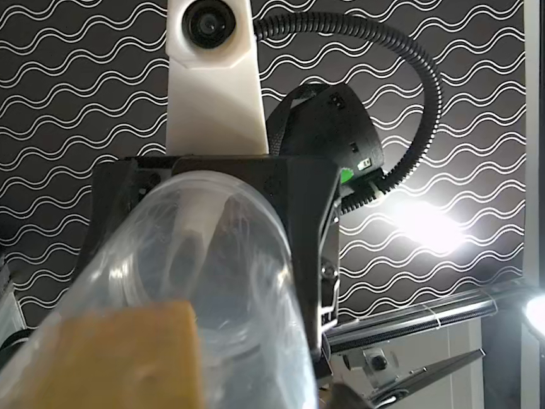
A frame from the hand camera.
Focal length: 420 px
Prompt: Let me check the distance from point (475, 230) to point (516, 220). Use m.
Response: 0.073

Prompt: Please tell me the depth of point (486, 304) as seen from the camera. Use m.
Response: 0.892

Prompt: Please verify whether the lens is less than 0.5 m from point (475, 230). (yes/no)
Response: No

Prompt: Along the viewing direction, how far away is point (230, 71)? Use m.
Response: 0.183

